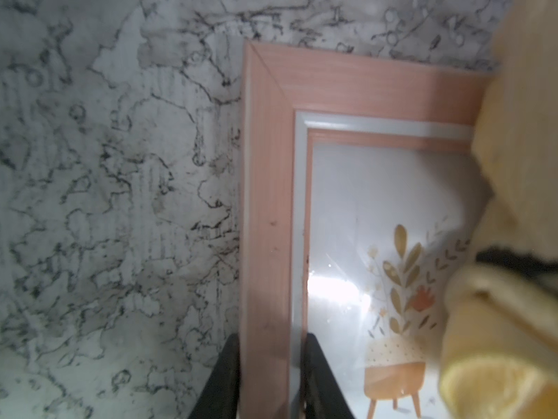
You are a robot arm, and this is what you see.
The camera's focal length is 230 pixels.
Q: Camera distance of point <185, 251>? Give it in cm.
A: 8.5 cm.
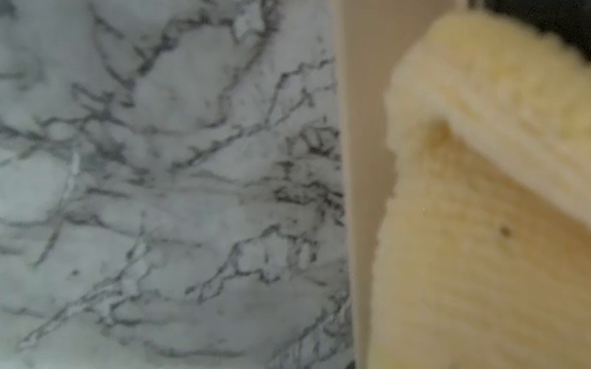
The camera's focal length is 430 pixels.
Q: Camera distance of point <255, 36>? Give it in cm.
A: 7.3 cm.
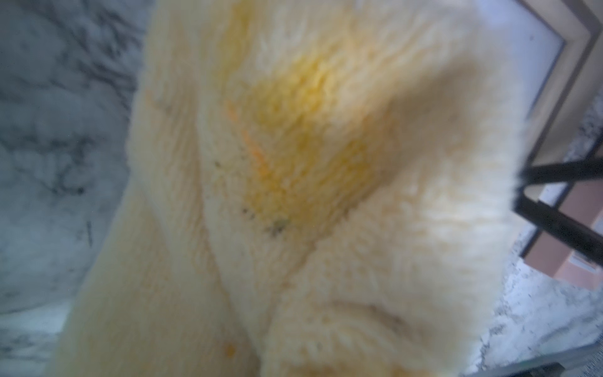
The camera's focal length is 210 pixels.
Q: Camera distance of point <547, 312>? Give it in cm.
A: 25.8 cm.
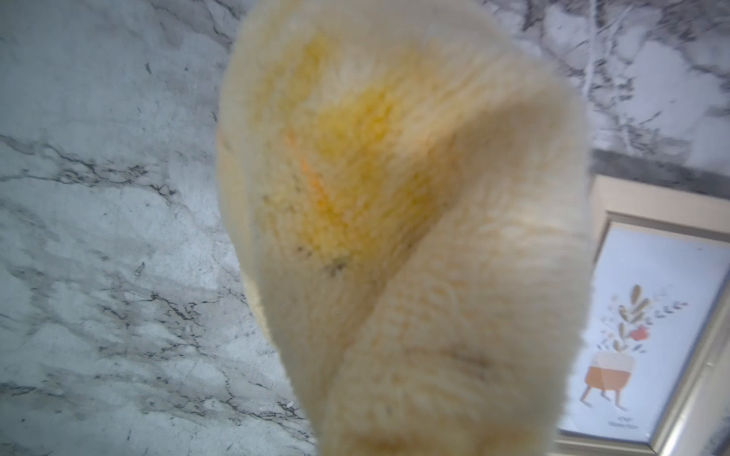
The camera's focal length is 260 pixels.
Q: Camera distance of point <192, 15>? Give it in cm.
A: 13.1 cm.
